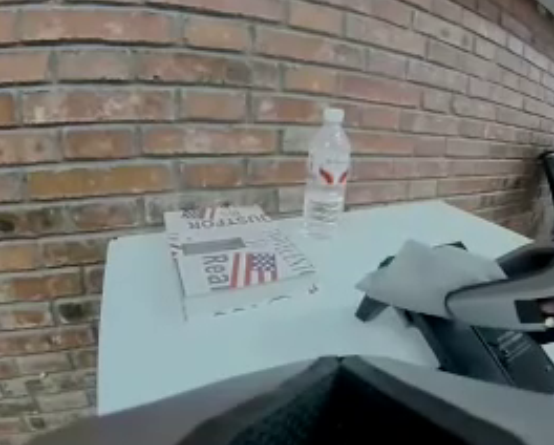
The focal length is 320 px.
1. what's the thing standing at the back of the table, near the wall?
It's a clear plastic water bottle with a white cap.
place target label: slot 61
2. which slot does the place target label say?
slot 61
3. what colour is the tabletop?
The tabletop is white, with a slightly bluish tint.
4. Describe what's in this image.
A white table against a brick wall holds a flat printed box with a US flag design and a clear plastic bottle, with a robot gripper holding a pale grey cloth-like item on the right and dark gripper parts along the bottom edge.
5. Compute the depth of the surface at (498, 196) in camera coordinates. Use cm.
Approx. 97 centimetres.
